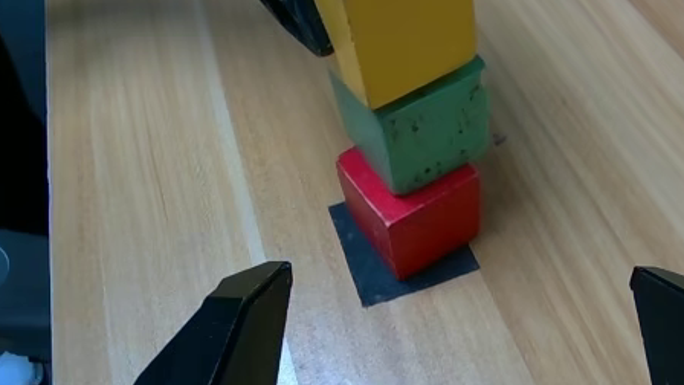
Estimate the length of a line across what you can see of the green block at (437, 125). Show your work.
True size: about 4.9 cm
Edge pixels: (350, 135), (488, 120)
Size in pixels = sqrt((488 - 350)^2 + (135 - 120)^2) = 139 px
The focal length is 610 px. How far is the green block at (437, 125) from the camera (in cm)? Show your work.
Distance = focal length * true size / size in pixels = 610 * 4.9 / 139 = 21.5 cm
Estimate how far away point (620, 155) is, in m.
0.27
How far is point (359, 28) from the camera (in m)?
0.16
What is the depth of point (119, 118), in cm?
31.5
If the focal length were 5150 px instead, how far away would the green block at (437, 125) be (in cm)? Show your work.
Distance = focal length * true size / size in pixels = 5150 * 4.9 / 139 = 181.5 cm
